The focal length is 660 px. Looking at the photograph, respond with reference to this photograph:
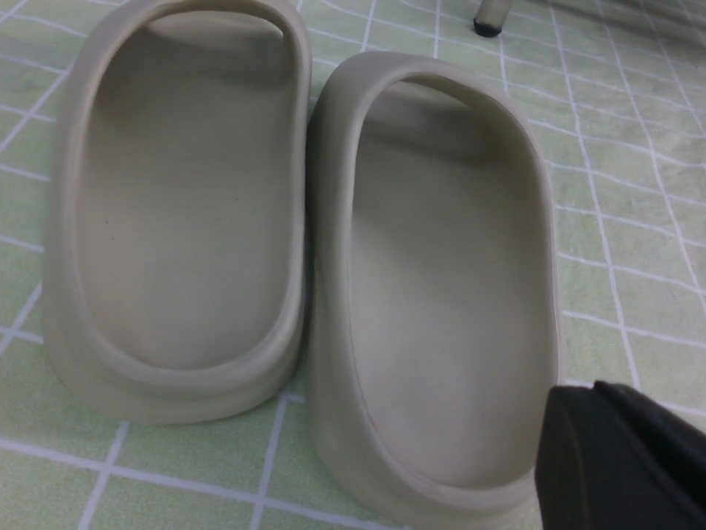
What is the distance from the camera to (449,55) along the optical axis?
45.1cm

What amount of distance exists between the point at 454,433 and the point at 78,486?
0.387ft

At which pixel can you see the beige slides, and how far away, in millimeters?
[295, 242], 235 millimeters

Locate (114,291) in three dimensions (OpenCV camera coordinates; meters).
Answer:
(-0.080, 0.009, 0.221)

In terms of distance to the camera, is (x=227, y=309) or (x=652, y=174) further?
(x=652, y=174)

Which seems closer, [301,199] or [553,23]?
[301,199]

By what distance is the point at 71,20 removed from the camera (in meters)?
0.369

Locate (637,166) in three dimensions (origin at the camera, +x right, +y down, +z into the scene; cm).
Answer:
(17.1, -5.9, 40.7)

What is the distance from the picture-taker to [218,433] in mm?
219

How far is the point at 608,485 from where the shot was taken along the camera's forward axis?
90mm

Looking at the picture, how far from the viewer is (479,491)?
7.79 inches

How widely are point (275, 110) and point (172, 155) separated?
0.053 m

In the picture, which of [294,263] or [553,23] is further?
[553,23]

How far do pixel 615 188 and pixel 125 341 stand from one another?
29.1 cm

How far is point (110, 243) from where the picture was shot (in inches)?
9.28

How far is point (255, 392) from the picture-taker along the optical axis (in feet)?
0.700

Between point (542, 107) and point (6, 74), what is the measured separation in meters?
0.309

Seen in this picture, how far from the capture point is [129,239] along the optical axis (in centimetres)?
24.2
